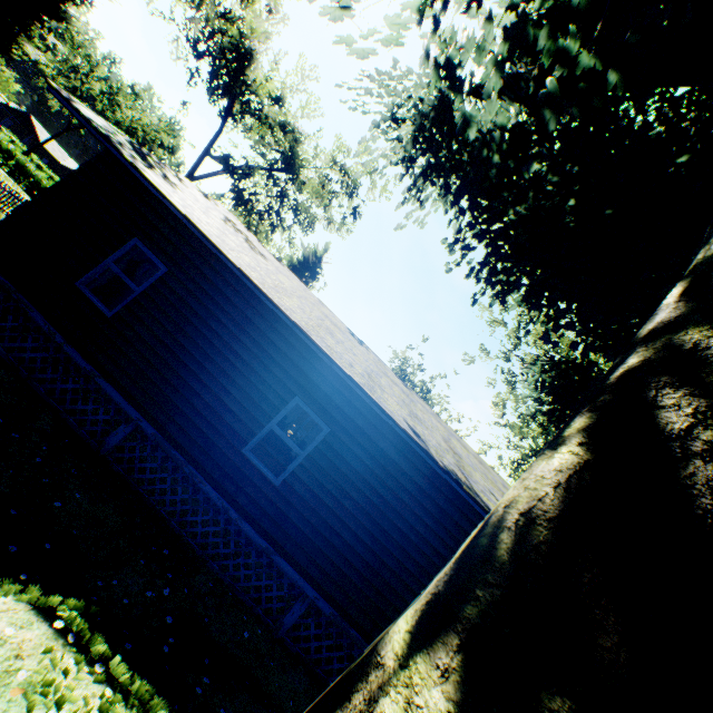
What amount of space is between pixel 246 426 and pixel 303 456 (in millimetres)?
1355

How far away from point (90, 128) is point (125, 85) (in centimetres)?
6291

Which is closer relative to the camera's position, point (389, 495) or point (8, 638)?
point (8, 638)

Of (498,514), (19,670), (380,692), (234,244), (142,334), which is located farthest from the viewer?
(234,244)

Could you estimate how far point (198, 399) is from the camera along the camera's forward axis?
24.5 ft

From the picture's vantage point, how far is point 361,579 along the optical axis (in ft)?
23.9

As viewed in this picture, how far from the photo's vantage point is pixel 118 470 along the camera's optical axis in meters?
7.12

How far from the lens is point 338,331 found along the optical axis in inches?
410

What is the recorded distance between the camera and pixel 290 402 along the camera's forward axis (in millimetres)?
7691

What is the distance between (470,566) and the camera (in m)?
1.77

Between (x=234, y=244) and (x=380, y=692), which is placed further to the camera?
(x=234, y=244)

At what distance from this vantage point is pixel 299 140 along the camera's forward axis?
83.0 feet

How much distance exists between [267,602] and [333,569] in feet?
6.03

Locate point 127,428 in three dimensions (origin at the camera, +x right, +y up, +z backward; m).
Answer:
(-4.63, -1.45, -7.21)

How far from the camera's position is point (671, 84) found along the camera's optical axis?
5500mm

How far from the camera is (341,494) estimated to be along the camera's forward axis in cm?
752

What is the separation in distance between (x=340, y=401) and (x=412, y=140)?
6.31 m

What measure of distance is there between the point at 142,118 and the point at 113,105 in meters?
4.29

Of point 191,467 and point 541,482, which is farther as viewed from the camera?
point 191,467

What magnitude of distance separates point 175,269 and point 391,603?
8.44m

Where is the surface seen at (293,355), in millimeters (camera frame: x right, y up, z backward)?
(-1392, 12, -7883)

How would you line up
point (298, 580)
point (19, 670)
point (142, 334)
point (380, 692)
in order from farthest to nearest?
point (142, 334), point (298, 580), point (19, 670), point (380, 692)

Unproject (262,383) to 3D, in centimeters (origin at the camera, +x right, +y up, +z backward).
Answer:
(-203, -59, -770)
